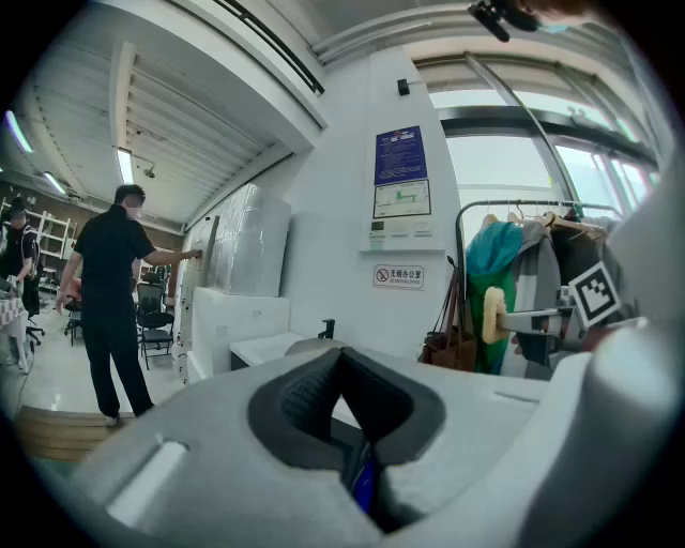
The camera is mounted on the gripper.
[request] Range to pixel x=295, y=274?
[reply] approx. 43.5 inches
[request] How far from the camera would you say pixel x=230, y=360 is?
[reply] approx. 26.6 inches
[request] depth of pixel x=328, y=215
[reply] approx. 41.8 inches
